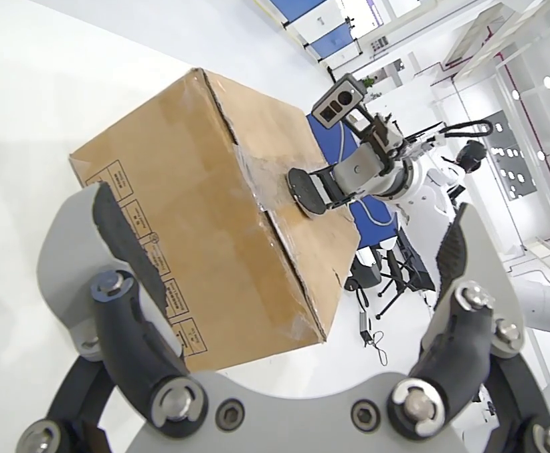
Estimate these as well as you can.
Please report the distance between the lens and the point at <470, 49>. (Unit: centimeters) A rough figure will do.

~642 cm.

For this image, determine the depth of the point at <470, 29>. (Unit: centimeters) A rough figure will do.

~594 cm.

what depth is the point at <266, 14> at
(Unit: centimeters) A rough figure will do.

~454 cm.

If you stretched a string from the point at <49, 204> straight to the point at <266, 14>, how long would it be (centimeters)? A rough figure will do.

~533 cm.

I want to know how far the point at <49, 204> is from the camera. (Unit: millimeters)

~277 mm.

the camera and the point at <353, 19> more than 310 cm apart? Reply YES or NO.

YES.

